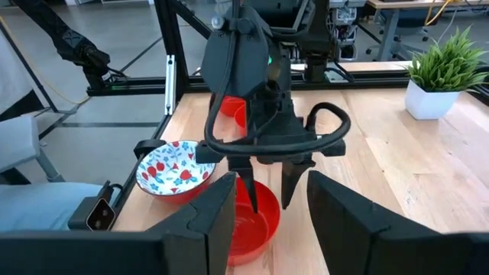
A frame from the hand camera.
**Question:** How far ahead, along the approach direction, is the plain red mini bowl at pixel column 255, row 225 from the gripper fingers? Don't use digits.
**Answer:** eighteen centimetres

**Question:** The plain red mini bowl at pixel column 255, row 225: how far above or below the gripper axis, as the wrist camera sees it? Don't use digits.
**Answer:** down by eighteen centimetres

